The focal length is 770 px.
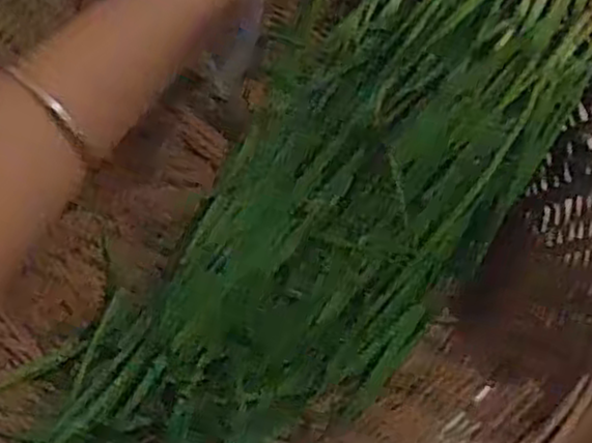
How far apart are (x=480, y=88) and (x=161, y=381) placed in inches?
9.88

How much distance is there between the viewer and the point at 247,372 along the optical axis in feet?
1.406

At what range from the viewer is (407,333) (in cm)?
44.1

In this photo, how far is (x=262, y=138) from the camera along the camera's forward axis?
484 mm

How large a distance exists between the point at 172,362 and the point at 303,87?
191mm

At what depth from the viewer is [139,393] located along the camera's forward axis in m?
0.413

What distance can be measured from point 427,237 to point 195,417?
167 millimetres

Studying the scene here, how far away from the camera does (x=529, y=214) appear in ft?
1.585

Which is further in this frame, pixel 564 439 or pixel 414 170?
pixel 414 170

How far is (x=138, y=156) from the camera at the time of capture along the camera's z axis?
50.1 centimetres

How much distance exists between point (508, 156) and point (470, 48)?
7.4cm

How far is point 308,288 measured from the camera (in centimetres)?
44.7

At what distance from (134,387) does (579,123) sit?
0.309 metres

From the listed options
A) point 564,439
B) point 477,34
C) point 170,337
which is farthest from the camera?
point 477,34

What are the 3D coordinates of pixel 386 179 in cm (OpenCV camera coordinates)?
(5.4, -2.4, 46.0)

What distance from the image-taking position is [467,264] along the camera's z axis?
456mm

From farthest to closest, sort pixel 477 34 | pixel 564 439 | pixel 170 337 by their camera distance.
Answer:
pixel 477 34 > pixel 170 337 > pixel 564 439

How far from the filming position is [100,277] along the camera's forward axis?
1.564ft

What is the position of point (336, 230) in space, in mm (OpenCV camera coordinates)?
(24, 6, 455)

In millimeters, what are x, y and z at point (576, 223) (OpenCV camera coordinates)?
(167, 1, 457)

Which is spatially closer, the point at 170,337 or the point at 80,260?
the point at 170,337

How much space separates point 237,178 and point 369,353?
0.444ft

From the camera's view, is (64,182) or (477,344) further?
(477,344)
